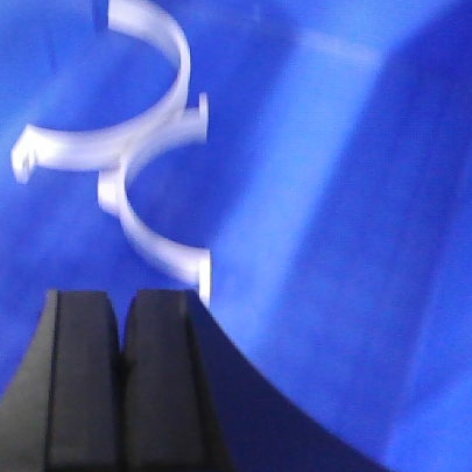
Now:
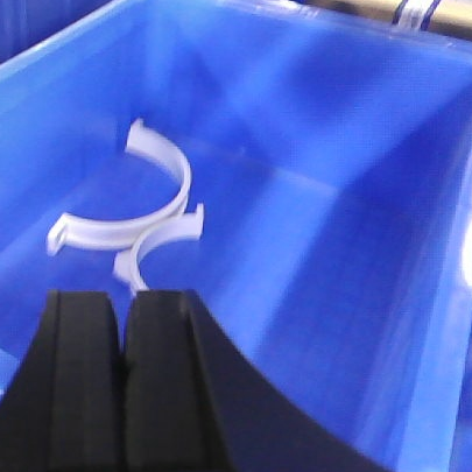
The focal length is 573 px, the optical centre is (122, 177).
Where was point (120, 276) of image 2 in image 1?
[106, 206]
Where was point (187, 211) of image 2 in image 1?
[188, 106]
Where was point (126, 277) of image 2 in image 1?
[114, 207]
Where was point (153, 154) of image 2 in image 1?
[141, 28]
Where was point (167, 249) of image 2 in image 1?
[164, 159]
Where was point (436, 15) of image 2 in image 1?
out of view
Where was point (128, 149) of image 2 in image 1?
[110, 24]
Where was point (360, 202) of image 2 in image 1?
[411, 70]
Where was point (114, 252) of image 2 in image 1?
[97, 172]
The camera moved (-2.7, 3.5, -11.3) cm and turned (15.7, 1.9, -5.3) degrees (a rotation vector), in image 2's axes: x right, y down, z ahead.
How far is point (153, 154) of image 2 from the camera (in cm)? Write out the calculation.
Same point in image 1: (141, 28)
Lens distortion: small
With the camera's turn undone = (141, 28) rotated by (-15.7, -1.9, 5.3) degrees = (128, 190)
Disparity in y = 190 - 154 = 36 px
Pixels from centre = 190 - 177 = 13 px
Depth = (focal length * move down - pixels from centre * move ahead) / disparity = (573 * 3.5 - 13 * (-11.3)) / 36 = (2005.5 - (-146.9)) / 36 = 2152.4 / 36 = 59.8 cm
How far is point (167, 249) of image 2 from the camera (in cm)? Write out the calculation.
Same point in image 1: (164, 159)
Lens distortion: small
With the camera's turn undone = (164, 159) rotated by (-15.7, -1.9, 5.3) degrees = (140, 322)
Disparity in y = 322 - 249 = 73 px
Pixels from centre = 322 - 177 = 145 px
Depth = (focal length * move down - pixels from centre * move ahead) / disparity = (573 * 3.5 - 145 * (-11.3)) / 73 = (2005.5 - (-1638.5)) / 73 = 3644 / 73 = 49.9 cm
